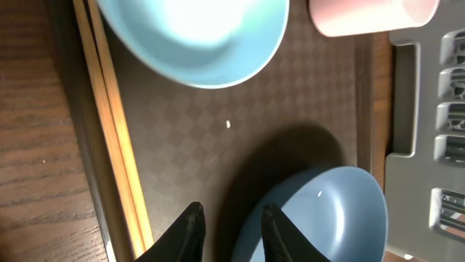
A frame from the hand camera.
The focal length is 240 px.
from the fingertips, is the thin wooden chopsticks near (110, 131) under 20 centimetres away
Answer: yes
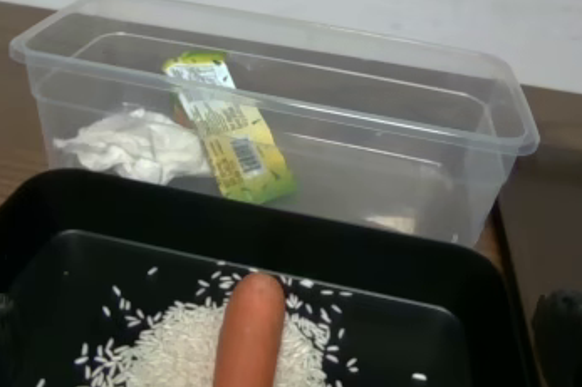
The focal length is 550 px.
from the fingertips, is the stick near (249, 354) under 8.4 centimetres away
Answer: no
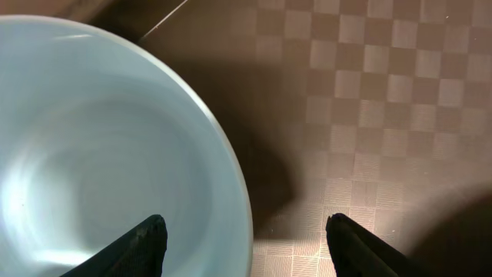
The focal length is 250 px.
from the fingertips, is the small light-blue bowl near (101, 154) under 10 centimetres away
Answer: yes
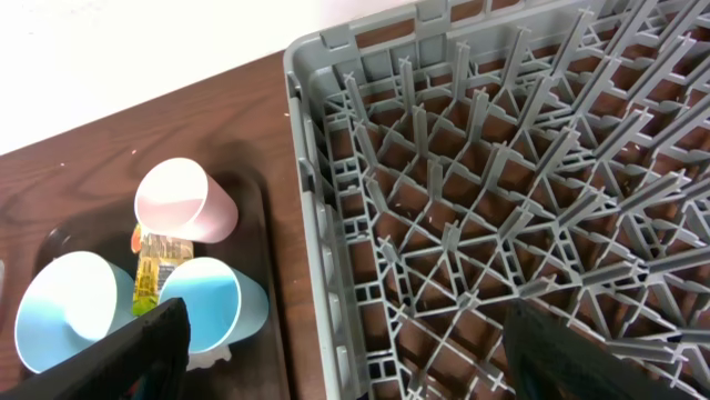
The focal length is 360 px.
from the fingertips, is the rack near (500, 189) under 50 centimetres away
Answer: yes
